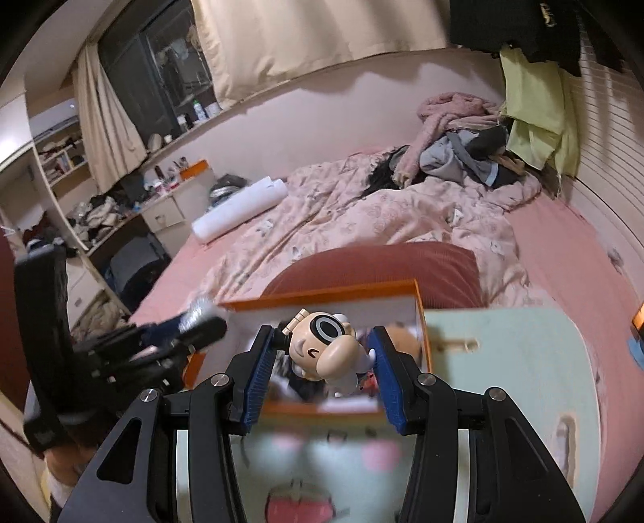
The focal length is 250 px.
Which object lies further away from the lens, point (x=265, y=332) or point (x=388, y=150)?
[A] point (x=265, y=332)
[B] point (x=388, y=150)
Answer:
[B]
Which object lies further away from the lens, point (x=262, y=73) or point (x=262, y=442)?
[A] point (x=262, y=442)
[B] point (x=262, y=73)
Answer:
[B]
Which object lies further away from the lens, point (x=413, y=414) or point (x=432, y=153)?
[A] point (x=413, y=414)
[B] point (x=432, y=153)
Answer:
[B]
I need to know: is point (x=349, y=451) over 20 inches from the camera?
[A] Yes
[B] No
Answer:
[B]
In three-dimensional space, how far apart are point (x=262, y=442) and point (x=388, y=150)?
[A] 202 inches
[B] 43 inches
[C] 94 inches
[D] 20 inches
Answer:
[B]
How much distance lies between point (x=349, y=451) and point (x=432, y=153), point to point?
[A] 62 inches
[B] 19 inches
[C] 34 inches
Answer:
[C]
Can you estimate how far point (x=413, y=414) is from point (x=265, y=332)?
[A] 3 inches
[B] 4 inches
Answer:
[A]
